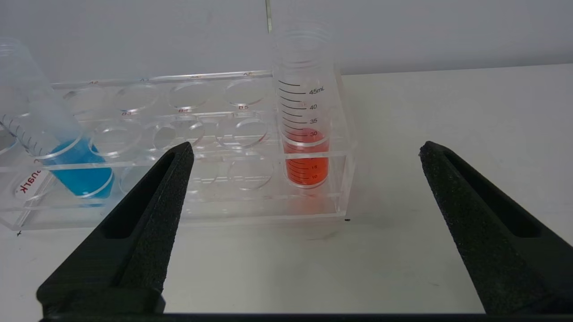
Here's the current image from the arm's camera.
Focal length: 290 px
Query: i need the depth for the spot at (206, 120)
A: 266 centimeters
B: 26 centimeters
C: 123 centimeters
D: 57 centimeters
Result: B
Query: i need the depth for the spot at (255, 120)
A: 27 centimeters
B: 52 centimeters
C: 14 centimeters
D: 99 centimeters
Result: A
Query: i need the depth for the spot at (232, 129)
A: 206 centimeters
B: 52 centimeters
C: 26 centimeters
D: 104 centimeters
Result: C
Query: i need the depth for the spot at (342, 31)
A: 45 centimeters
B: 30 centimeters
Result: B
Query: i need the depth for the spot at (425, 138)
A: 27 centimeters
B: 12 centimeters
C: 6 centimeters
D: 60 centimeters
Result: A
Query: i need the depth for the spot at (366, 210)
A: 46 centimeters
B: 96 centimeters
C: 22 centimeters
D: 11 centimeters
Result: C
